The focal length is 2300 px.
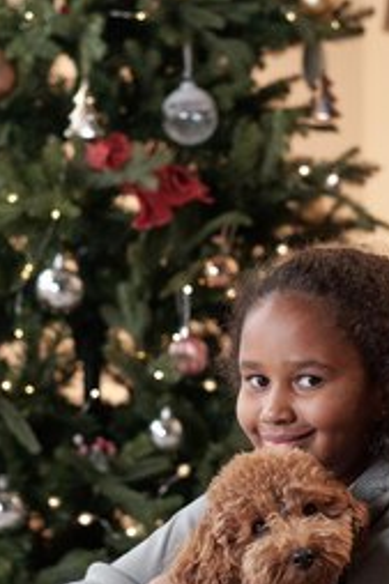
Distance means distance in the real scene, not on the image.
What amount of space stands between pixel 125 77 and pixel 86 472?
646mm

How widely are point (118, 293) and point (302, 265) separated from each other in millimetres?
1380

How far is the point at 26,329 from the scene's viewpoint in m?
3.60

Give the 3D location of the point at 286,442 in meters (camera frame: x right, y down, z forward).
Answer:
(0.09, 0.14, 2.13)

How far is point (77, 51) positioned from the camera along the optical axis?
3.63m

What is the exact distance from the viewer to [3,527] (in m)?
3.48

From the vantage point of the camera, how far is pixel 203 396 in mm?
3658

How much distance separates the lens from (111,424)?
366cm

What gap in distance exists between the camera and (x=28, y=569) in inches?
141

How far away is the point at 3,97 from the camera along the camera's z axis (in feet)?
11.7

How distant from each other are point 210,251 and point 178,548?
1403 millimetres

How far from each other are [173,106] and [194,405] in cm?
48

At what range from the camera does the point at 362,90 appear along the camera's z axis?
19.8 feet

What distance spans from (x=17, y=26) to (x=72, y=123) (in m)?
0.18

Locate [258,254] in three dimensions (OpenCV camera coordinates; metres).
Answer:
(0.10, -0.06, 3.72)

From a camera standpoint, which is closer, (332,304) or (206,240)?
(332,304)

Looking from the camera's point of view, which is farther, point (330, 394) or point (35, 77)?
point (35, 77)

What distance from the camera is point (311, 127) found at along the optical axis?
3.69 metres

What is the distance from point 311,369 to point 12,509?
1418mm

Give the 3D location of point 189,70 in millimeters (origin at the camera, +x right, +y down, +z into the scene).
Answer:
(-7, -346, 3578)
